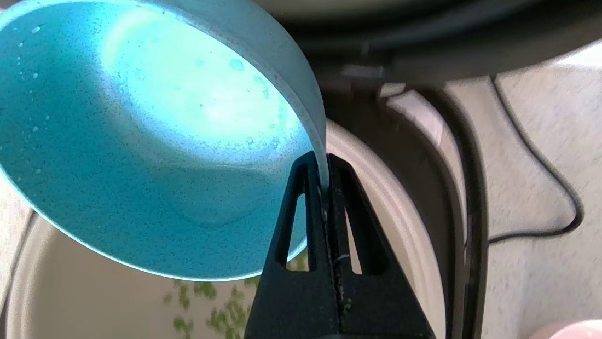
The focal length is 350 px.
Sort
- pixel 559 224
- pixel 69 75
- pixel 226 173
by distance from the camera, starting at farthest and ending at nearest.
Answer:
pixel 559 224 → pixel 226 173 → pixel 69 75

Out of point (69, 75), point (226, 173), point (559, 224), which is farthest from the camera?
point (559, 224)

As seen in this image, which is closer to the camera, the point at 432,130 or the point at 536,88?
the point at 432,130

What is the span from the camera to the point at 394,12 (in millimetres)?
137

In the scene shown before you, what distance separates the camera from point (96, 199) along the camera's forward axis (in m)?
0.142

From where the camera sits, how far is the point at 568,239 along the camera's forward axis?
1.129ft

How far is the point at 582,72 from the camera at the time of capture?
37.5cm

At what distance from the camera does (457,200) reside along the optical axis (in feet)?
0.693

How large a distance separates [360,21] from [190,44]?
6.9 centimetres

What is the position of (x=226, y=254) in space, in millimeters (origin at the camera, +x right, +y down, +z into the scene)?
(-33, 37, 151)

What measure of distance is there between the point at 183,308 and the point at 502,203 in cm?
31.5

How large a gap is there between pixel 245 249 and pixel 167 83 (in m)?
0.077

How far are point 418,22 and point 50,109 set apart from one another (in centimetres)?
14.0

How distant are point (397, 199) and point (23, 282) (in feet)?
0.690

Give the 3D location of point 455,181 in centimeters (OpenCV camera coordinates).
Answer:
(9.3, 0.7, 21.5)

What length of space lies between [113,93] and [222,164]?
55 millimetres

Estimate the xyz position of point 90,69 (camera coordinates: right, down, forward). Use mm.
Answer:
(-79, -37, 130)

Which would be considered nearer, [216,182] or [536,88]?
[216,182]

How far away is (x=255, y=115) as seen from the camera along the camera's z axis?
0.155 metres

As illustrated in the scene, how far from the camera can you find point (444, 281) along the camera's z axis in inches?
7.34

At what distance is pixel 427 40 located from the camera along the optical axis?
0.143 metres

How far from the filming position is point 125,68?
5.39 inches

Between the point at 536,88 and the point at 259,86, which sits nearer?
the point at 259,86
